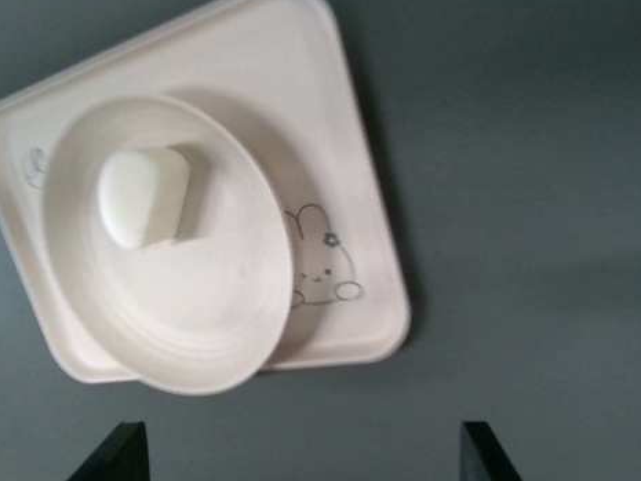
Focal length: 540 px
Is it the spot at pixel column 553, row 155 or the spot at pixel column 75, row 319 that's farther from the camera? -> the spot at pixel column 75, row 319
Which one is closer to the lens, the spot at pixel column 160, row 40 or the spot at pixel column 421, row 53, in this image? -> the spot at pixel column 421, row 53
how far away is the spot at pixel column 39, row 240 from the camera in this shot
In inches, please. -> 16.1 inches
